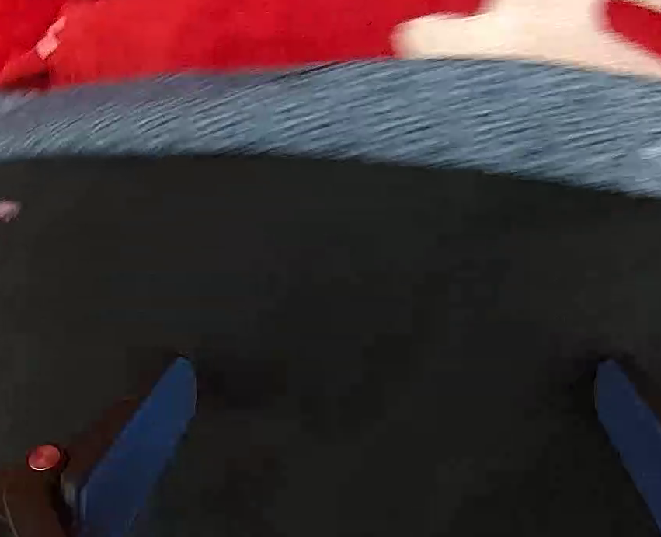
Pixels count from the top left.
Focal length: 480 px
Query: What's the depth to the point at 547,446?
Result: 9.9 centimetres.
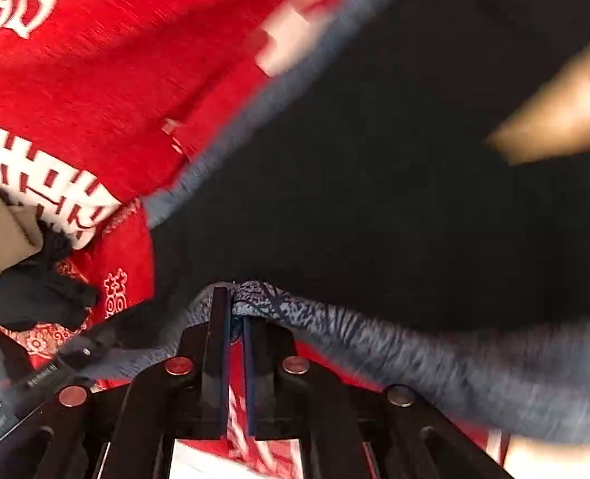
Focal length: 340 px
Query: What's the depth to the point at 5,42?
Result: 24.9 centimetres.
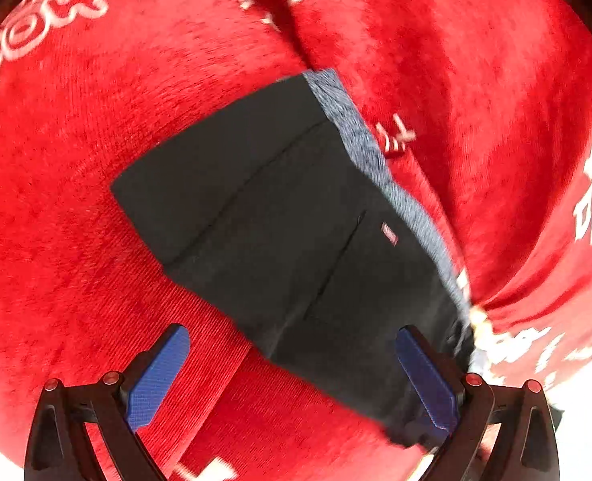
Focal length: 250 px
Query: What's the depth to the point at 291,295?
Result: 15.1 centimetres.
